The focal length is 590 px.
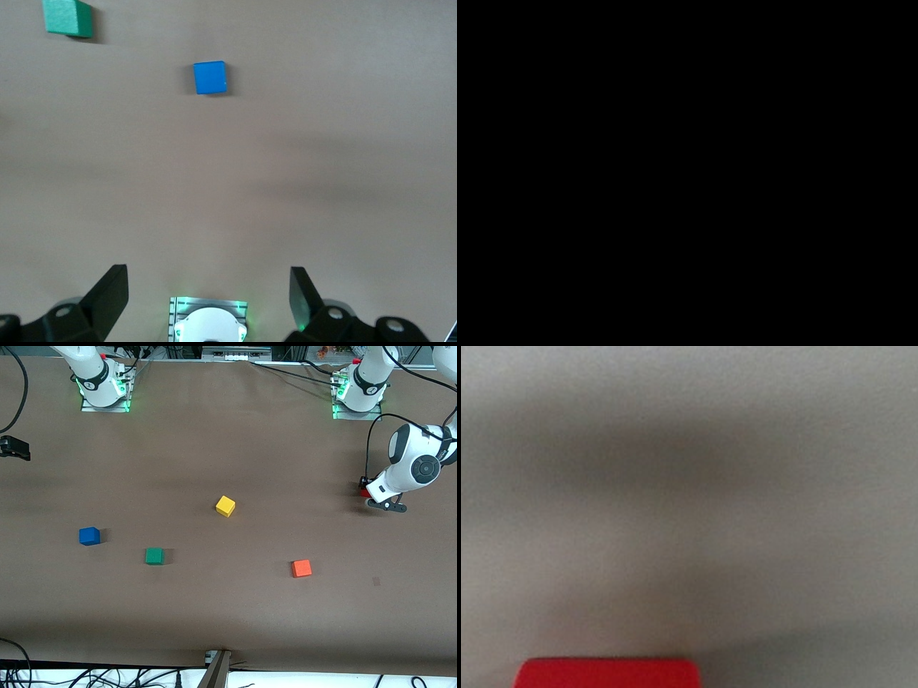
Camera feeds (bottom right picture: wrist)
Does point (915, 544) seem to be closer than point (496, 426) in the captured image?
No

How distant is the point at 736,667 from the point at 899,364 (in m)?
0.09

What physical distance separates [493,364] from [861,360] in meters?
0.09

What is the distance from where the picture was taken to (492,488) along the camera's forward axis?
0.15 m

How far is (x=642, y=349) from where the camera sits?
0.14 m

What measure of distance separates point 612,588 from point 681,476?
0.04 meters

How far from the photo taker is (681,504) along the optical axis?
0.504 feet

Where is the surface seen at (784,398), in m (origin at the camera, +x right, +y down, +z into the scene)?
(0.023, -0.029, 0.148)

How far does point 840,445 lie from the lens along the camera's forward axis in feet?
0.50

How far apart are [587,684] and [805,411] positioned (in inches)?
3.53

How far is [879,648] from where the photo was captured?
0.566 feet

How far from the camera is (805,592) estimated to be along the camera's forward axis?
16.5 centimetres

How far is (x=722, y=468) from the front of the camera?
0.497 feet

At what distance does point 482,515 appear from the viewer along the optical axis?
0.491ft

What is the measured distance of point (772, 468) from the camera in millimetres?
153

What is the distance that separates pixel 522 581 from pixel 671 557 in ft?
0.14

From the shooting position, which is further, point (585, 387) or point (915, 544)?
point (915, 544)

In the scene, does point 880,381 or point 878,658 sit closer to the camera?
point 880,381

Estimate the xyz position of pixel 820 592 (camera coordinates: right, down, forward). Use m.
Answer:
(0.036, 0.021, 0.165)

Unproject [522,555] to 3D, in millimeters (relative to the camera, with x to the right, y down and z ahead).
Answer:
(-45, 11, 154)

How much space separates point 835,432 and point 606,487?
59 millimetres
